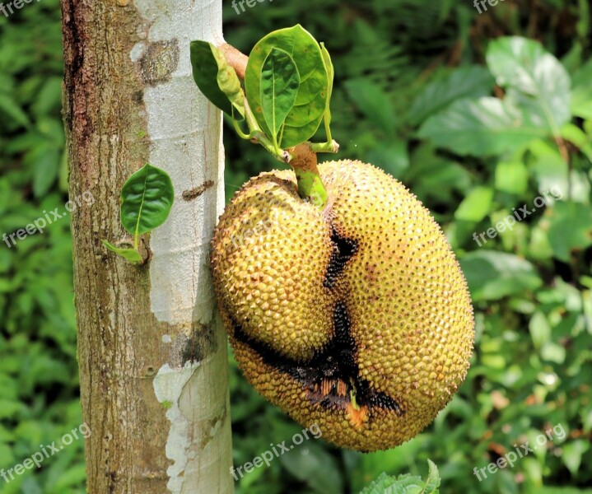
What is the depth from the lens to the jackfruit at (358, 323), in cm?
235.7
